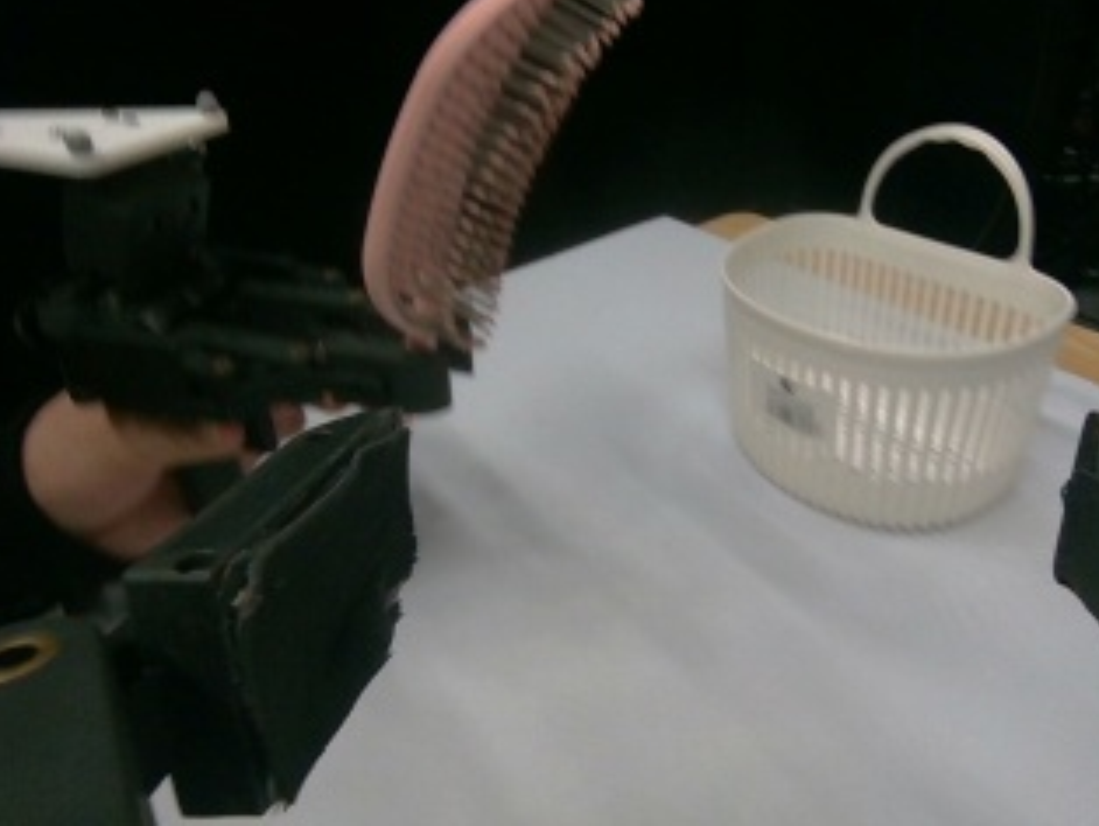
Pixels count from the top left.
<question>Which is the more distant of the pink hairbrush at (516, 50) and the basket?</question>
<answer>Farther: the basket</answer>
<question>is the basket thinner than 6.9 cm across</question>
<answer>No.</answer>
